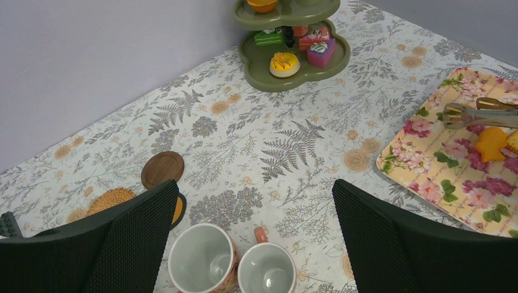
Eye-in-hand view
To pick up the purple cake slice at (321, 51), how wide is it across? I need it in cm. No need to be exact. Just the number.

5

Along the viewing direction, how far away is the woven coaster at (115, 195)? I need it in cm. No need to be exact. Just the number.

51

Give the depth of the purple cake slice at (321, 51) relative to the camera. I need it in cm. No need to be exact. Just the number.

57

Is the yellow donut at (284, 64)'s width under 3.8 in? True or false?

True

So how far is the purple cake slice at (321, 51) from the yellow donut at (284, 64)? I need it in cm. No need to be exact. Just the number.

8

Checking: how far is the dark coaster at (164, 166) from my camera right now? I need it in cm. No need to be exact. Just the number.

52

